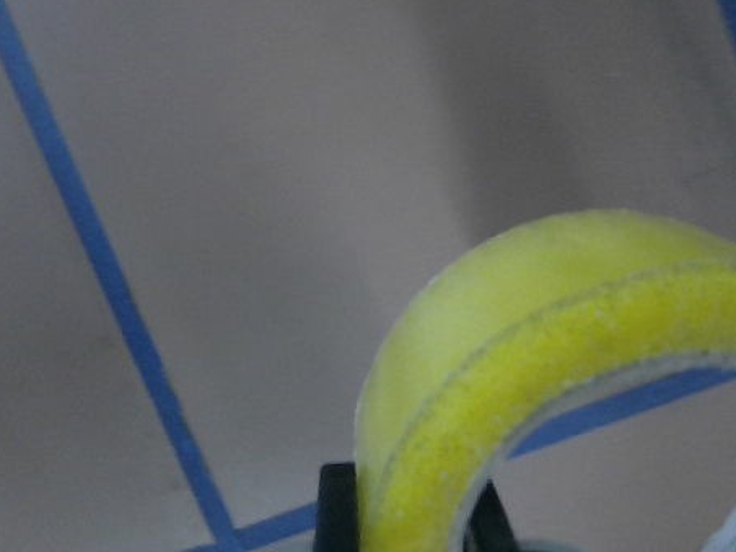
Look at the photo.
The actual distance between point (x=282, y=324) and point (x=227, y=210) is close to 5 centimetres.
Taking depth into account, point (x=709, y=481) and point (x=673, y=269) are 20 centimetres apart.
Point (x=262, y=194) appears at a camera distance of 27 centimetres.
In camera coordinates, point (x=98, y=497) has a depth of 30 centimetres.
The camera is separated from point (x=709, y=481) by 29 centimetres.
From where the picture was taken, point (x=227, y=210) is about 28 centimetres away.
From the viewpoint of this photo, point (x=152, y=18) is 26 centimetres away.
